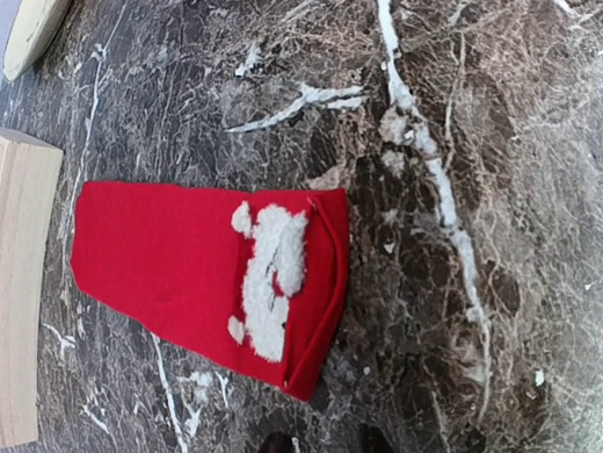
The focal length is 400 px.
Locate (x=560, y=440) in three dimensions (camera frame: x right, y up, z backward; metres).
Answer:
(0.088, -0.073, -0.102)

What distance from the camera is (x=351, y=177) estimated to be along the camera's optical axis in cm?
15.2

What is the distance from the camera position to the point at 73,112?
291 mm

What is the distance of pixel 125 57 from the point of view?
252mm

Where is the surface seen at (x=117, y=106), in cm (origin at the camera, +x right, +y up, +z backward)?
(-12.8, 8.4, -24.9)

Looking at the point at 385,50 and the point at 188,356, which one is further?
the point at 188,356

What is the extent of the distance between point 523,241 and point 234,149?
131 mm

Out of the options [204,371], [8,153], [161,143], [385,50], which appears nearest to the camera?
[385,50]

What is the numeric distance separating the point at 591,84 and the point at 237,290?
6.32 inches

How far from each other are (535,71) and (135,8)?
275 millimetres

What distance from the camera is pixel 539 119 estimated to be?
0.376 feet

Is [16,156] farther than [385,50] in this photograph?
Yes

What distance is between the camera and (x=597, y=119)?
10.4cm

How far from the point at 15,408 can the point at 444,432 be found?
1.298 ft

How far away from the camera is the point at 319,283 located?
144 mm

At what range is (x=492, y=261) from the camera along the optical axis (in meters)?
0.122

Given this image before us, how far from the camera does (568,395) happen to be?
0.103m

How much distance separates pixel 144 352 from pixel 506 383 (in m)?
0.192

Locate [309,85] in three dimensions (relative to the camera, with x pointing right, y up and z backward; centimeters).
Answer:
(0.3, 6.1, -16.5)

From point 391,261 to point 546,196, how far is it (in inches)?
2.35

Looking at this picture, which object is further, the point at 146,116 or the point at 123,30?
the point at 123,30

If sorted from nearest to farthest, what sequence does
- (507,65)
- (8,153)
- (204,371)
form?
(507,65)
(204,371)
(8,153)

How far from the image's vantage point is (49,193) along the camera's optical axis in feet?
0.959
